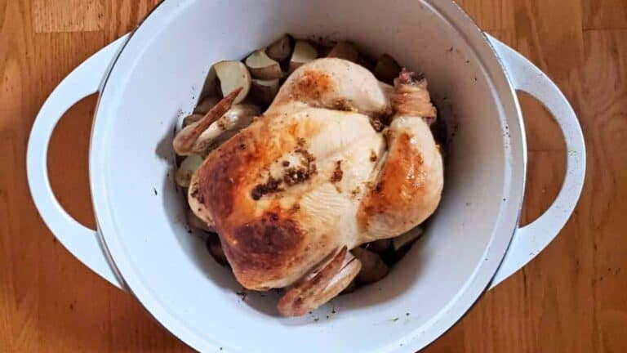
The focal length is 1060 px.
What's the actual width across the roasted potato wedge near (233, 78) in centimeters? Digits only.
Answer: 3.2
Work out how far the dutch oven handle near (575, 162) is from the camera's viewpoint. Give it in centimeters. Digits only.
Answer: 73.5
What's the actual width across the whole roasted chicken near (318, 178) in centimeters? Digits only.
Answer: 17.5
